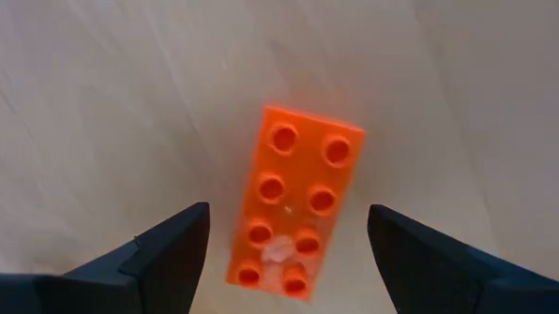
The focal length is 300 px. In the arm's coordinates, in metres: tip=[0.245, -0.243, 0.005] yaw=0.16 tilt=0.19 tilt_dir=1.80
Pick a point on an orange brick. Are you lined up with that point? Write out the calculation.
Orange brick: at (298, 200)
Going straight down, the gripper lands at: (289, 218)
Offset right in the image ~ 0.003 m
Offset up in the image ~ 0.007 m
Image right, in the arm's axes = (cos(yaw), sin(yaw)) = (cos(0.16), sin(0.16)) = (0.987, 0.159)
Image up, in the arm's axes = (-sin(yaw), cos(yaw)) = (-0.159, 0.987)
Move = offset right * image right + offset up * image up = 0.003 * (0.987, 0.159) + 0.007 * (-0.159, 0.987) = (0.002, 0.007) m
Goal = tip + move = (0.245, -0.243) + (0.002, 0.007) = (0.247, -0.236) m
Length of the move = sqrt(0.002**2 + 0.007**2) = 0.007 m
Lined up (within 0.02 m)? 0.007 < 0.02, so yes
